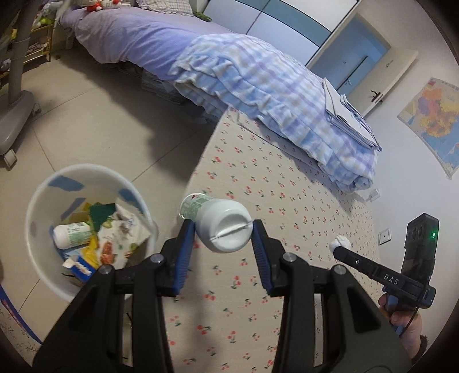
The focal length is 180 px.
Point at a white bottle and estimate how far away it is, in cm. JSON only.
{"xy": [223, 222], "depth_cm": 10.4}
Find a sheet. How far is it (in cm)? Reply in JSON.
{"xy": [150, 39], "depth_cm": 46.8}
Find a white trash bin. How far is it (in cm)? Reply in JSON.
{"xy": [77, 184], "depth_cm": 19.9}
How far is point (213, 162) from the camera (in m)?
0.30
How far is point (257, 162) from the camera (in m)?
0.36
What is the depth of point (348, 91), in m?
2.66
